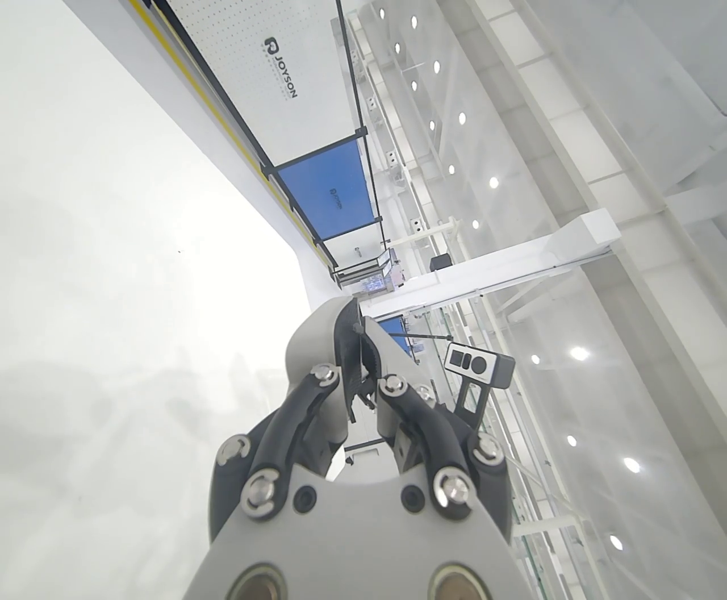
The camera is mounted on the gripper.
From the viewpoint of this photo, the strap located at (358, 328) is 4.7 in away.
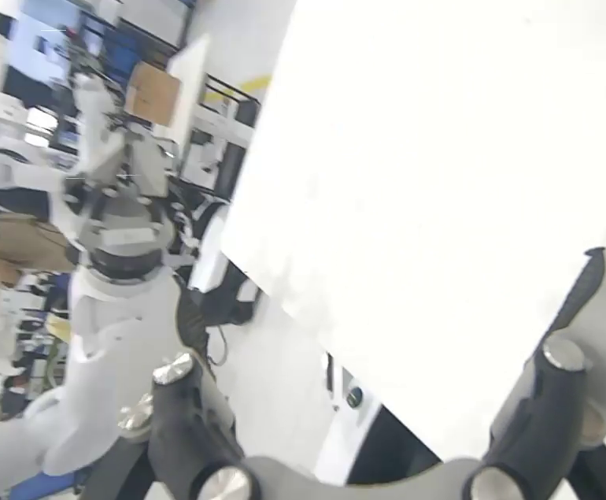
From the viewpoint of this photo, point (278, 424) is 72.4 in away.
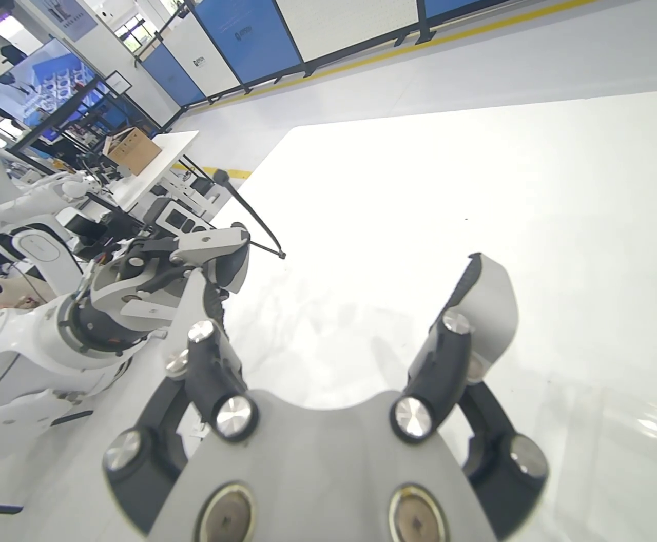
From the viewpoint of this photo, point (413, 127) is 16.6 in away.
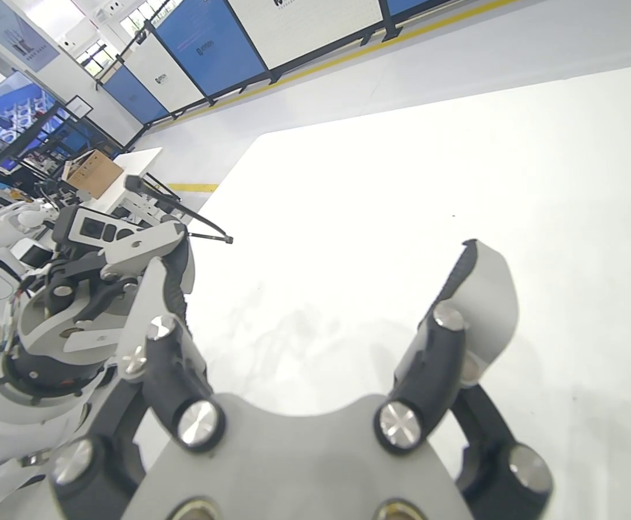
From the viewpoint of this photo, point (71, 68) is 139.6 in away.
